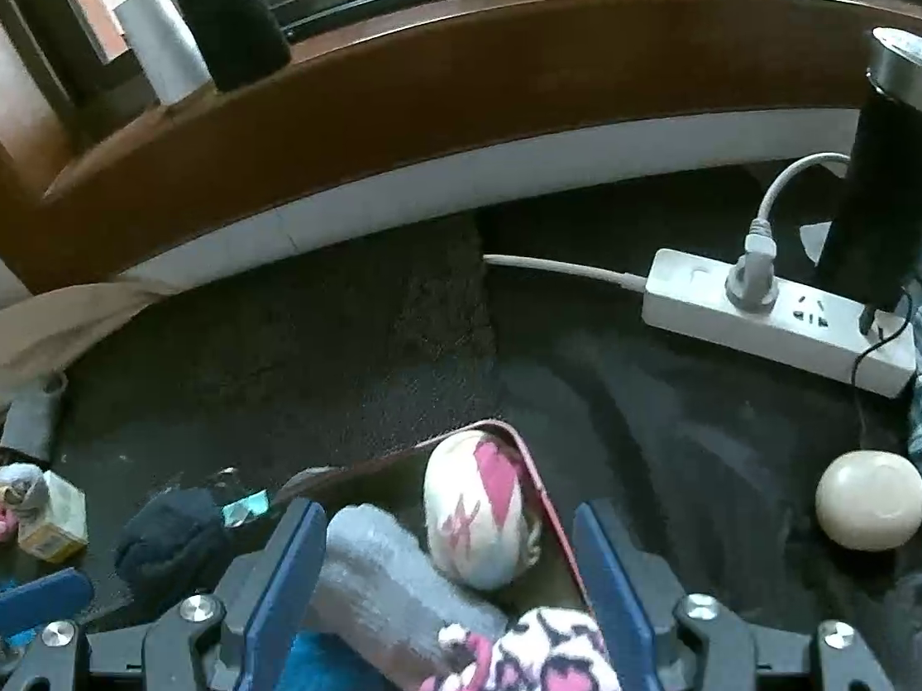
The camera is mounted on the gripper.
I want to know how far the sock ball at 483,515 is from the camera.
Roughly 18.4 centimetres from the viewpoint.
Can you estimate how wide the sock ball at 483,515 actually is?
About 4.5 centimetres.
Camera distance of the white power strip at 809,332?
Close to 23.7 centimetres.
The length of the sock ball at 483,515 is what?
Best guess, 6.7 centimetres.
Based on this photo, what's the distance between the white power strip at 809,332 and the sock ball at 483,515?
21.6 centimetres
